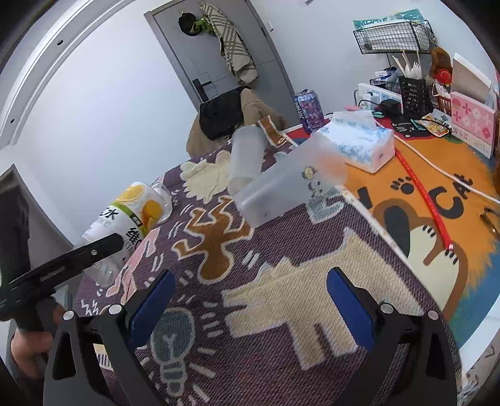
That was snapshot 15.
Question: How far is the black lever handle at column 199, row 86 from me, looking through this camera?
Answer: 137.8 centimetres.

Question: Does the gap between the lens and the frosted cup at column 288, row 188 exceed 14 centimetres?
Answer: Yes.

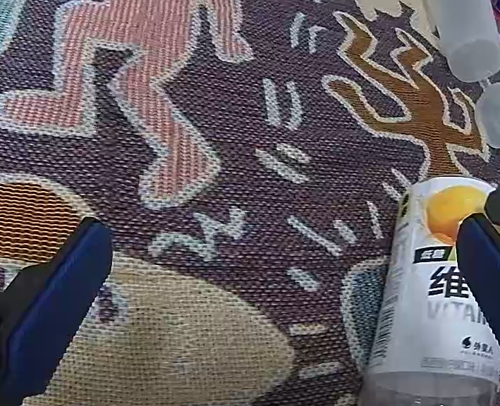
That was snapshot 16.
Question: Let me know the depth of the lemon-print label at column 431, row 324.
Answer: 17.4 centimetres.

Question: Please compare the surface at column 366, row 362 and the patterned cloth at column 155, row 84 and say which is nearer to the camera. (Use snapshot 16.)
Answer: The surface at column 366, row 362.

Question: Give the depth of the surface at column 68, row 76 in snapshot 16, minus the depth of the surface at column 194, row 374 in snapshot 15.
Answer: 7.3 centimetres.

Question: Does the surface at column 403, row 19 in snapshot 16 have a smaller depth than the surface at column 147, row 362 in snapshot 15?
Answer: No.

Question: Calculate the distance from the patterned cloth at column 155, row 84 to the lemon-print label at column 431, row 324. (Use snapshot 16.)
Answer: 19.6 centimetres.

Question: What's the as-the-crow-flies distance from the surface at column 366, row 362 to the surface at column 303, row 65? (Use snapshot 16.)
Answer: 20.4 centimetres.

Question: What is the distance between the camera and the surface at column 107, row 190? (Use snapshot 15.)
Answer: 173.3 centimetres.

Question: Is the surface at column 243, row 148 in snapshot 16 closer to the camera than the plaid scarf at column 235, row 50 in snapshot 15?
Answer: Yes.

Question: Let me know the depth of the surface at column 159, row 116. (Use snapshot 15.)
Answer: 146.2 centimetres.

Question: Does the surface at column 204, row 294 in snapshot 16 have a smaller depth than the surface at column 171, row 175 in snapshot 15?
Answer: Yes.

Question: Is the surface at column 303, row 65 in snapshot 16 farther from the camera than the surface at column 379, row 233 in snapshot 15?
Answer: Yes.

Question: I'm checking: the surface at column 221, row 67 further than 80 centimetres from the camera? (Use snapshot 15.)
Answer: Yes.

